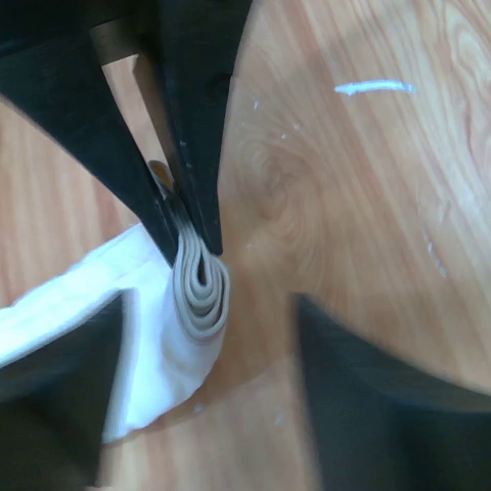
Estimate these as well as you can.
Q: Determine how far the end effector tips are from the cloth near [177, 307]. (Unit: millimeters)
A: 13 millimetres.
